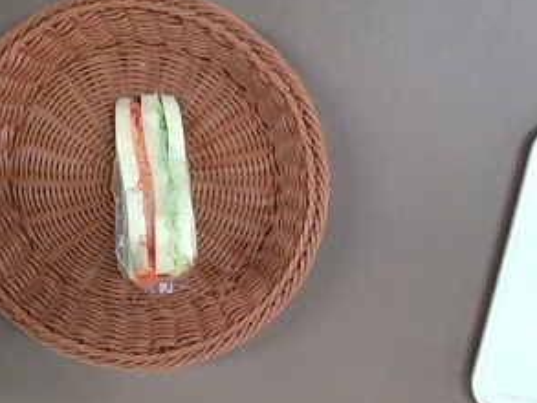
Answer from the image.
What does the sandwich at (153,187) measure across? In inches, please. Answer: Around 2.0 in.
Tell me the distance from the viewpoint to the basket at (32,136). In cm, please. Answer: Around 57.8 cm.
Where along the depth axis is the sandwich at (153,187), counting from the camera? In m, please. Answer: Around 0.506 m.
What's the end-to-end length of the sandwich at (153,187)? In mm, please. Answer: Around 149 mm.
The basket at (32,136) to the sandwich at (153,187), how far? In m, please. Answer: Around 0.138 m.
